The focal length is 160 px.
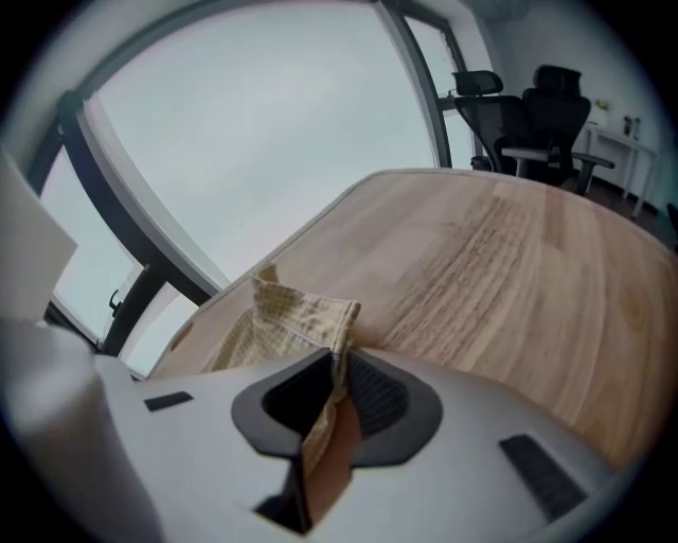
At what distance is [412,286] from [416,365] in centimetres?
7.0

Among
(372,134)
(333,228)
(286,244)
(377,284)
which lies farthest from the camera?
(372,134)

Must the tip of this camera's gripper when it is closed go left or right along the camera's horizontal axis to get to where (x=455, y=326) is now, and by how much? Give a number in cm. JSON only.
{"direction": "right", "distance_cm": 8.7}

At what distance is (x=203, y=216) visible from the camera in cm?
48.8

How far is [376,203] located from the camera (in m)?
0.28

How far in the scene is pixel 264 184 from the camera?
552 millimetres

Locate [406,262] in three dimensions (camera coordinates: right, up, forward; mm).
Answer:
(66, 6, 151)

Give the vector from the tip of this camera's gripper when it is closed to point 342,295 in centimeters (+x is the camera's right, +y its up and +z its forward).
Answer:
(1.0, 2.6, 5.3)

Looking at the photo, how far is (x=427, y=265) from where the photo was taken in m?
0.14

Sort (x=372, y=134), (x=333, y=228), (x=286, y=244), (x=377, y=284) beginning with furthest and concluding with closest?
(x=372, y=134)
(x=286, y=244)
(x=333, y=228)
(x=377, y=284)

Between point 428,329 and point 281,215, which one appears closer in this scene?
point 428,329

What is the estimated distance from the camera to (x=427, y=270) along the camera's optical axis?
0.13 m

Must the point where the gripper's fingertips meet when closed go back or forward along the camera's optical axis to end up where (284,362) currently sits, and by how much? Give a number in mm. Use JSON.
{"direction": "back", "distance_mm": 26}

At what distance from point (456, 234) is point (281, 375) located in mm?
196

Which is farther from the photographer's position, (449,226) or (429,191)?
(429,191)

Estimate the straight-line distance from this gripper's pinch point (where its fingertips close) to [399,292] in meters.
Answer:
0.07

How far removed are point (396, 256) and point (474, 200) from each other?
0.481ft

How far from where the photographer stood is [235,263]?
0.63 meters

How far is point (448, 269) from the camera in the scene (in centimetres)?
12.4

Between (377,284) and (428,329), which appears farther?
(377,284)

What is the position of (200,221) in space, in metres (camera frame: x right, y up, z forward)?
(-0.542, 0.184, 0.487)

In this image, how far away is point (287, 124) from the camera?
0.48m

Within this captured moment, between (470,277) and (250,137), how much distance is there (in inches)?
29.34

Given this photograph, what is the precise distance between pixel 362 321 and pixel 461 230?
0.14m

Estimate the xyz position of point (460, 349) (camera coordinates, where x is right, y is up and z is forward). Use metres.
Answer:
(0.078, -0.053, 0.082)

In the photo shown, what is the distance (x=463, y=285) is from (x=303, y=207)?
0.68 m

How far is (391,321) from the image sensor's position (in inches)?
4.58
